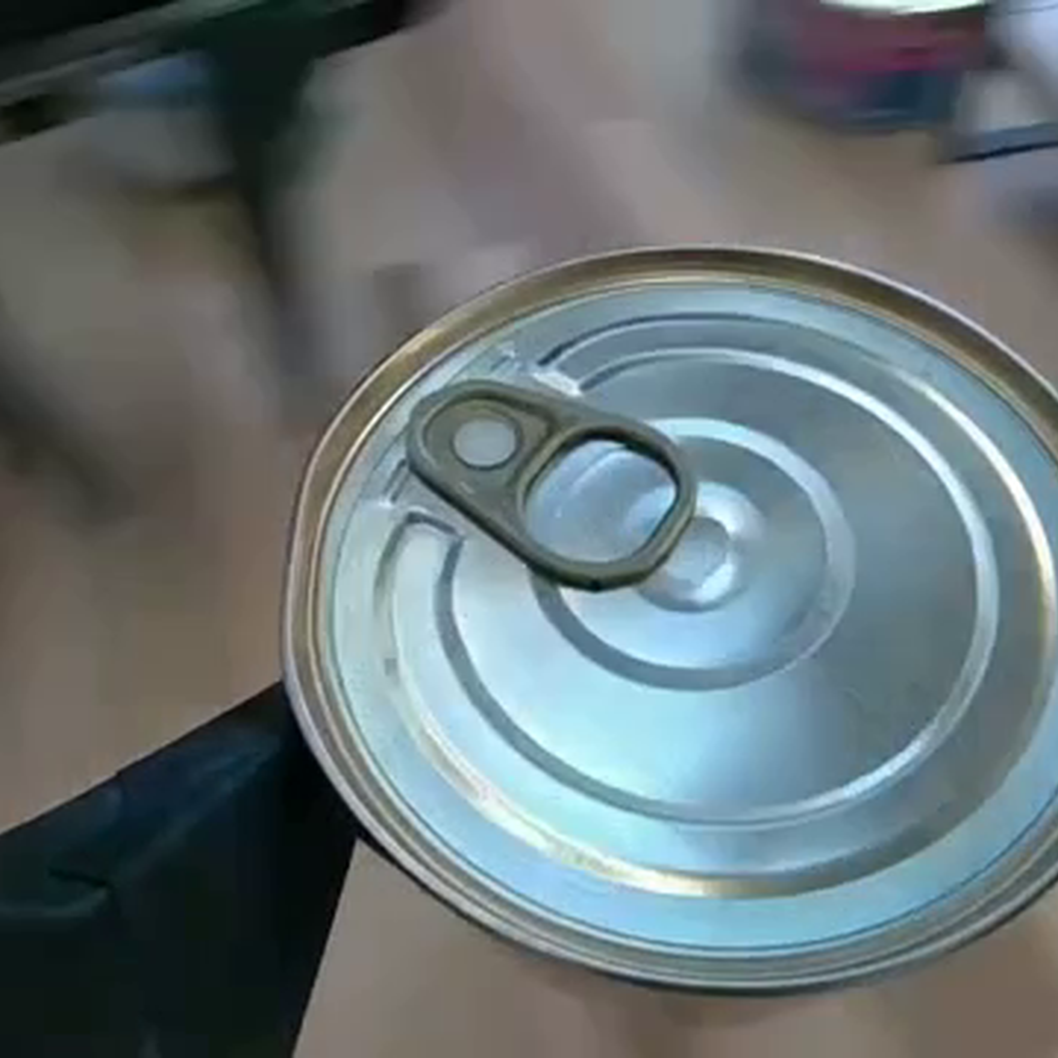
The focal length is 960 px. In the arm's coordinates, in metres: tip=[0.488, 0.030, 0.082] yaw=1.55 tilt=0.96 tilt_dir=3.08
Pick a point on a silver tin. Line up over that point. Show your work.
Silver tin: pixel (718, 601)
Going straight down, the gripper lands at: (715, 692)
Gap right in the image ≈ -0.004 m
Gap up in the image ≈ -0.003 m
Image right, in the arm's axes = (cos(yaw), sin(yaw)) = (cos(1.55), sin(1.55)) = (0.021, 1.000)
Image up, in the arm's axes = (-sin(yaw), cos(yaw)) = (-1.000, 0.021)
Move = gap right × image right + gap up × image up = -0.004 × (0.021, 1.000) + (-0.003) × (-1.000, 0.021) = (0.003, -0.004) m
Target = tip + move = (0.488, 0.030) + (0.003, -0.004) = (0.491, 0.026) m
Distance to move = √(0.003² + (-0.004)²) = 0.005 m
Already lined up (within 0.02 m)? 0.005 < 0.02, so yes
